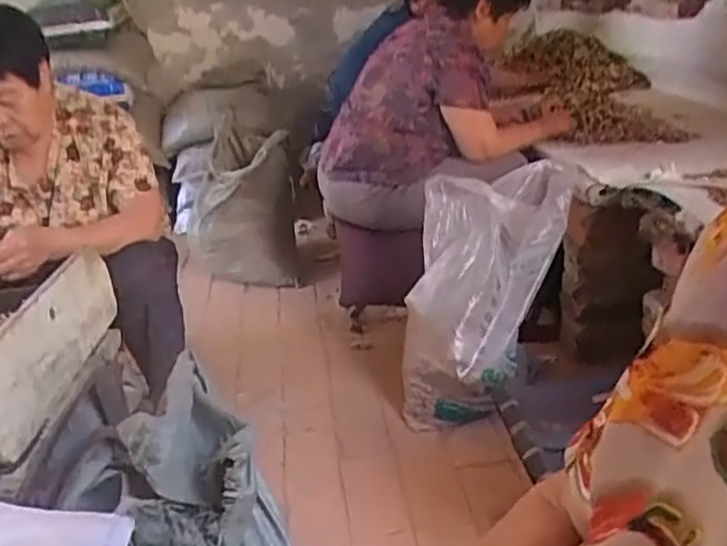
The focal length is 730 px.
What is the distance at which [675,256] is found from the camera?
60.16 inches

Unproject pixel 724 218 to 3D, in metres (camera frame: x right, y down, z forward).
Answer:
(0.141, -0.021, 0.284)

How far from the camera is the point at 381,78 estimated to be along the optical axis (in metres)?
1.84

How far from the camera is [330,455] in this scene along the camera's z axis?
156.8cm

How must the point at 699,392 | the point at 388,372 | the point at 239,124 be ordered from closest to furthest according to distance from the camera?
the point at 699,392 < the point at 388,372 < the point at 239,124

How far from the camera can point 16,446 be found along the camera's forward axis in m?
0.90

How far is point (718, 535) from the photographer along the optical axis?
216 mm

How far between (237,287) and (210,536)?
1711mm

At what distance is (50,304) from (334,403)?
2.685 ft

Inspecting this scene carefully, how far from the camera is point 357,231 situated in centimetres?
189.8

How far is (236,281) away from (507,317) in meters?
1.14

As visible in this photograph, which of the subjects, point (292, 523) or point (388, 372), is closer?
point (292, 523)

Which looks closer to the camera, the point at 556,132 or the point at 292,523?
the point at 292,523

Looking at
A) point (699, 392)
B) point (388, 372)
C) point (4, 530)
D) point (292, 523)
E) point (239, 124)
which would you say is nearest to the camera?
point (699, 392)

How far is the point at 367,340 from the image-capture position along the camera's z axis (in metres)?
2.02

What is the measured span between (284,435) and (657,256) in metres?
0.88

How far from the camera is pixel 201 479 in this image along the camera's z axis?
2.652 feet

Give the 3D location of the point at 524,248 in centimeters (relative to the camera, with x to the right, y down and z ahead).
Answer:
(35.1, -5.3, 159.1)

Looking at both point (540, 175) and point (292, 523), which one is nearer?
point (292, 523)

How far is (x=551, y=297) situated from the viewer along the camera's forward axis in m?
1.79

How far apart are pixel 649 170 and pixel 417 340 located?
646 millimetres

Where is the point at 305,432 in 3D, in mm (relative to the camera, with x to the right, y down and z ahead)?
(-128, 352, 1603)

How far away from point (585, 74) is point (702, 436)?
8.665 ft
